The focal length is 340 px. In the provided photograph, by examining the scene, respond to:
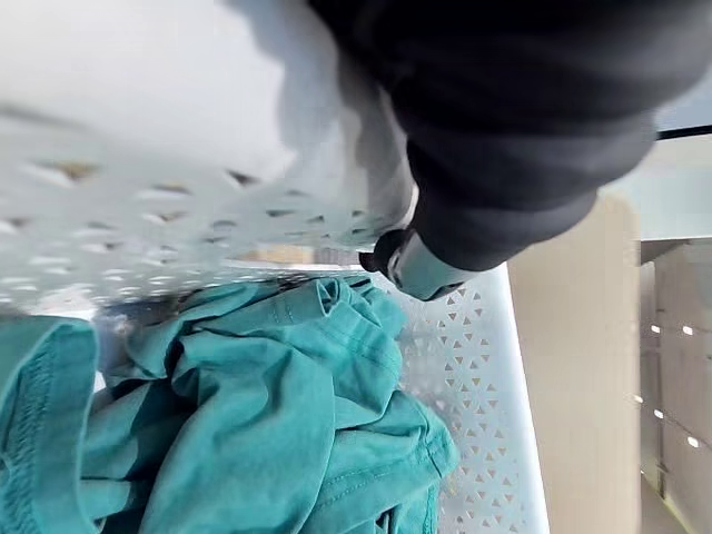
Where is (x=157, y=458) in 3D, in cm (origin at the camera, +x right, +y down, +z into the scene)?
(-8.5, 7.4, 13.7)

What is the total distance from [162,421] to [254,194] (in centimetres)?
13.0

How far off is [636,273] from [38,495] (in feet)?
1.330

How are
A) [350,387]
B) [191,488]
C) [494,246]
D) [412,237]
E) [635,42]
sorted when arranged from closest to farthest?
1. [635,42]
2. [494,246]
3. [412,237]
4. [191,488]
5. [350,387]

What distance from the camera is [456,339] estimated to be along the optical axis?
0.220m

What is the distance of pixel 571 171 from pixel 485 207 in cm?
1.4

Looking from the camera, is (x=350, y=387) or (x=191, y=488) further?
(x=350, y=387)

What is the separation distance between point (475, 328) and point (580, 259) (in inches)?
6.07

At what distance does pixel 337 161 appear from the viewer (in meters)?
0.066

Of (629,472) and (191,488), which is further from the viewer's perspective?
(629,472)

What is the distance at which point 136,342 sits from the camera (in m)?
0.145

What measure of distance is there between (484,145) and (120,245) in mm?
82

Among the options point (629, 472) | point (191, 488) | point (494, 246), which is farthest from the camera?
point (629, 472)

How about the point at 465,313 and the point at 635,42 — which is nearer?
the point at 635,42

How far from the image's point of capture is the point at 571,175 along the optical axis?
5.0 centimetres

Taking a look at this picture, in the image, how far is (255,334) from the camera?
0.524ft

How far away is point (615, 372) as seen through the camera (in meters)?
0.313

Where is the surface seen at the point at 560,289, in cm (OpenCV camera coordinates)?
(17.6, 1.1, 30.5)

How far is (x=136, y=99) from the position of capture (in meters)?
0.039

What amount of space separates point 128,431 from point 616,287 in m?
0.368

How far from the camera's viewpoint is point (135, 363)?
0.485 ft

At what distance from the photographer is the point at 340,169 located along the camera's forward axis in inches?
2.70

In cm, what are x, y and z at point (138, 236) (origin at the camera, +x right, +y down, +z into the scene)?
(-5.1, -0.9, 7.5)
